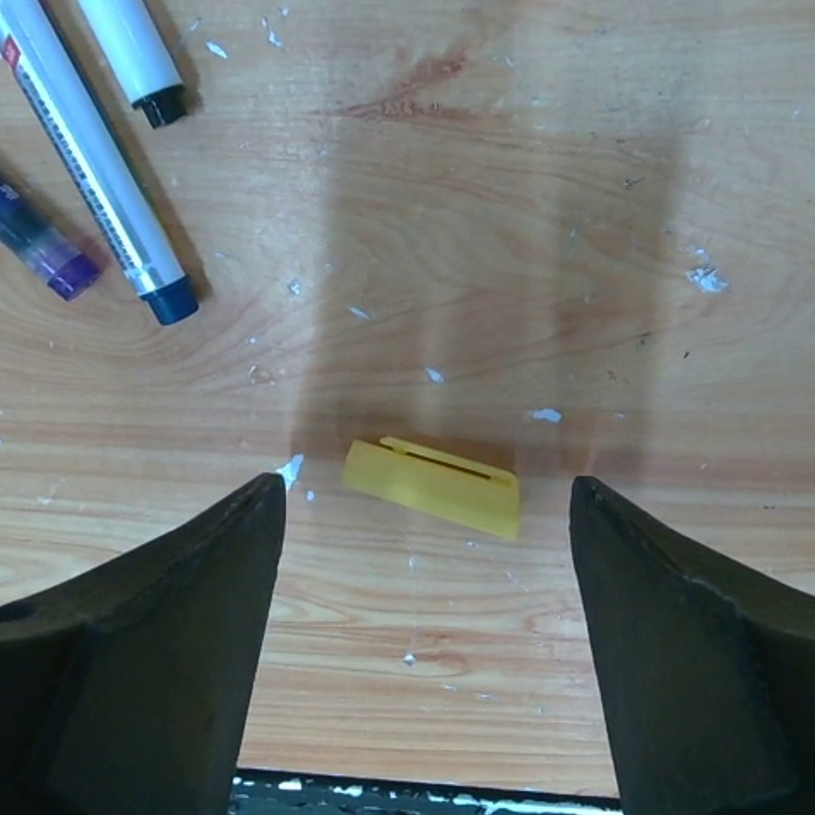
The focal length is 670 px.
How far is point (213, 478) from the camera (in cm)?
16.4
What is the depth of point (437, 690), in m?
0.193
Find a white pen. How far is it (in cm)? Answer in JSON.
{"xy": [62, 91], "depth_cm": 11.7}
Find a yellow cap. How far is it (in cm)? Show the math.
Location: (446, 485)
Endpoints: (347, 456), (519, 508)
Apparent size = √((519 - 347)² + (508 - 456)²) = 180 px
Real size ≈ 4.1 cm
Depth = focal length × real size / apparent size = 670 × 4.1 / 180 = 15.3 cm
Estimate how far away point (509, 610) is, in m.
0.176
